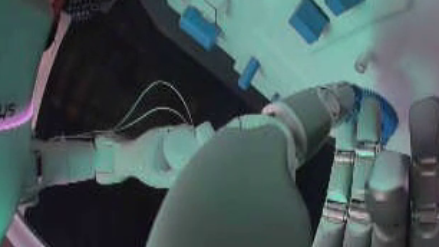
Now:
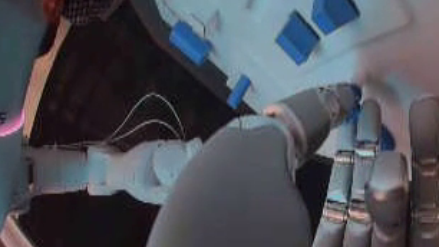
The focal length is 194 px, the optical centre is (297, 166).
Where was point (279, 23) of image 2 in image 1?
[291, 6]
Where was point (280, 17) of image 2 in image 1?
[292, 1]
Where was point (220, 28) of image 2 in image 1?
[230, 12]
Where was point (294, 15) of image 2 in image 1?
out of view
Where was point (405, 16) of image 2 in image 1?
[406, 0]
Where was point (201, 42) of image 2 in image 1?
[211, 26]
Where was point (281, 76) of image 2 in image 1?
[291, 57]
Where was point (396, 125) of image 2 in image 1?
[400, 101]
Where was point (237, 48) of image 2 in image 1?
[248, 31]
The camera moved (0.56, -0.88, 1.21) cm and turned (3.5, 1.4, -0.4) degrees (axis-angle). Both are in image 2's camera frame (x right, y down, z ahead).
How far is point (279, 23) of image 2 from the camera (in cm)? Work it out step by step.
Match in image 1: (291, 6)
Lens distortion: too large to triangulate
Depth by eye ≈ 12.8 cm
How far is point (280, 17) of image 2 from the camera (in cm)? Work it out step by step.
Match in image 1: (292, 1)
Lens distortion: too large to triangulate
Depth by eye ≈ 12.2 cm
